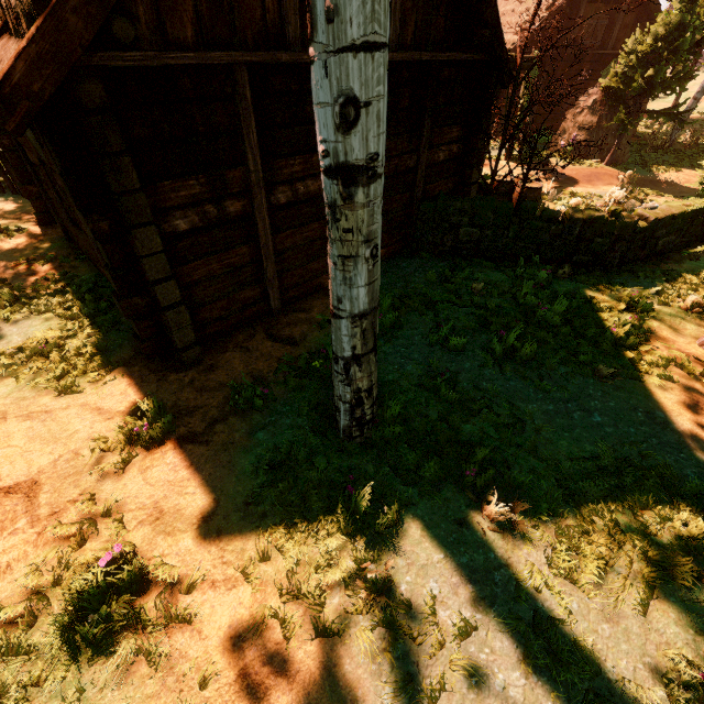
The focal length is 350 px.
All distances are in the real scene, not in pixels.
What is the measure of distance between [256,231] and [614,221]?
23.5 ft

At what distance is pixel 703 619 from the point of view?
3.11 metres

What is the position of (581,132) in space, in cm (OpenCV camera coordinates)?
(1038, -994, 1594)

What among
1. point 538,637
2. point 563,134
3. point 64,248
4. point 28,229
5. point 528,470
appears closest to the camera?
point 538,637

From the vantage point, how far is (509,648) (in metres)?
2.94

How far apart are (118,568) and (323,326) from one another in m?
4.20

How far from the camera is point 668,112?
13352 millimetres

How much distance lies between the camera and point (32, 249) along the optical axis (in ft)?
28.0

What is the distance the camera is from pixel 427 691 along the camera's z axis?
2.74 m

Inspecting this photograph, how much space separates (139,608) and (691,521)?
5.46m

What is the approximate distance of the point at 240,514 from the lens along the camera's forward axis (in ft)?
12.3

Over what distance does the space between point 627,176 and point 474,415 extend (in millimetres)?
12995

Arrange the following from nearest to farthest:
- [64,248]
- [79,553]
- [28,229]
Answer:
[79,553] < [64,248] < [28,229]

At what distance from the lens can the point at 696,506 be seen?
3.88 m

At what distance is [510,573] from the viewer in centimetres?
336

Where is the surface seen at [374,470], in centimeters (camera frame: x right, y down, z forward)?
(27, 140, 417)

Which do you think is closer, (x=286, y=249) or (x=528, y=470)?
(x=528, y=470)

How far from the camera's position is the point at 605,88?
47.1ft

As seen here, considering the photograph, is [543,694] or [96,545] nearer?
[543,694]

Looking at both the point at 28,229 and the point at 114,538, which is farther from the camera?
the point at 28,229

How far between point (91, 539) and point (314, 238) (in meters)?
5.28

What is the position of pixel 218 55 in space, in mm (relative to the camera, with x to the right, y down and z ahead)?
(-1508, -3346, 3973)

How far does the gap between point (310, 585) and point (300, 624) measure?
0.95 ft
